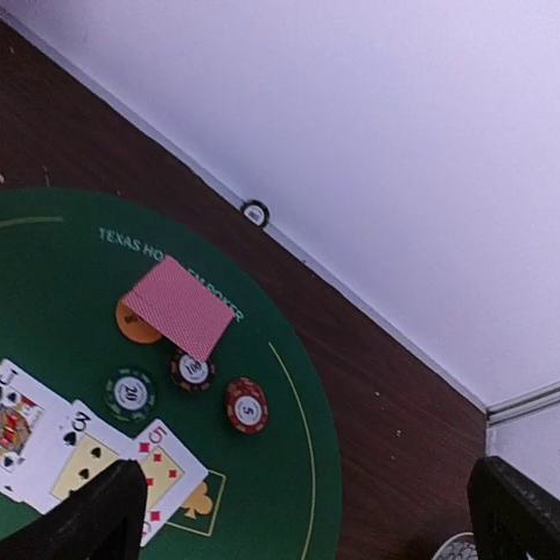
Q1. To move the orange disc toward the frame edge it is already nearest, should the wrist yaw right or left?
A1. Right

Q2. Would it be wrong to say the orange disc is in the right half of the picture?
A2. Yes

Q3. Which word, right or left, makes 'the green chip located at 128,390 is not to the ___ of the gripper' false from the camera's view?
A3. Left

